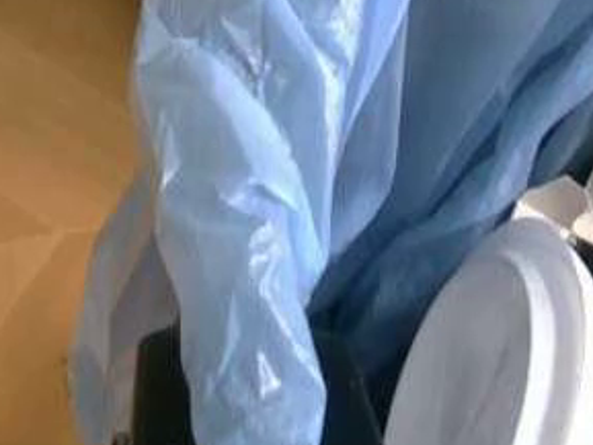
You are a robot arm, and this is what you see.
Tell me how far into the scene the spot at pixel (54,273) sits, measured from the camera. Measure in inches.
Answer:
The depth is 22.0 inches.
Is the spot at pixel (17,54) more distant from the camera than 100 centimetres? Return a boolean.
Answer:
False
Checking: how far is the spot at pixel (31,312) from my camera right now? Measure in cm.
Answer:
About 53.4 centimetres.
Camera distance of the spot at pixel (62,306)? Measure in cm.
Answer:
The spot at pixel (62,306) sits about 54.5 centimetres away.
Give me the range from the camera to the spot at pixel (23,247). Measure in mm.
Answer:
566 millimetres or so.
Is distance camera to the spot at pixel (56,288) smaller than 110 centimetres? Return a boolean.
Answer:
True
